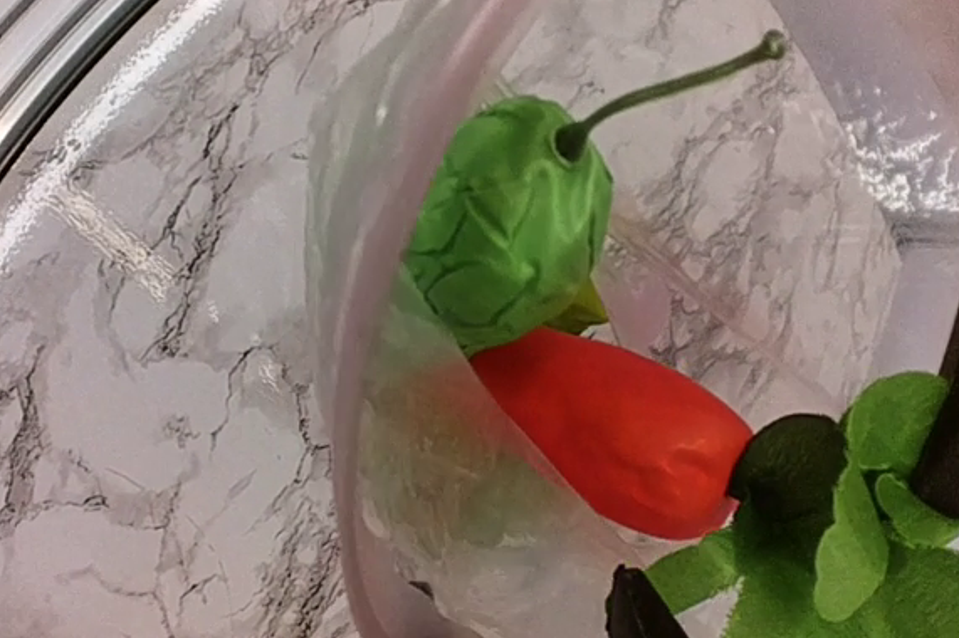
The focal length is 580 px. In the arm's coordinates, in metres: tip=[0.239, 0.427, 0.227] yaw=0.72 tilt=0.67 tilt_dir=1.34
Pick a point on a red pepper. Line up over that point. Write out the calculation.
Red pepper: pixel (637, 437)
Going straight down, the gripper lands at: (282, 387)
Error right in the picture ≈ 0.048 m
Error up in the picture ≈ 0.017 m (measured in the arm's xy plane; from this camera angle, the point appears below the landing spot)
Picture right, in the arm's axes = (cos(yaw), sin(yaw)) = (cos(0.72), sin(0.72)) = (0.752, 0.659)
Picture up, in the arm's axes = (-sin(yaw), cos(yaw)) = (-0.659, 0.752)
Move = error right * picture right + error up * picture up = 0.048 * (0.752, 0.659) + 0.017 * (-0.659, 0.752) = (0.025, 0.044) m
New position = tip + move = (0.239, 0.427) + (0.025, 0.044) = (0.264, 0.471) m
Distance to move = sqrt(0.025^2 + 0.044^2) = 0.051 m
Already lined up (within 0.02 m)? 0.051 >= 0.02, so no
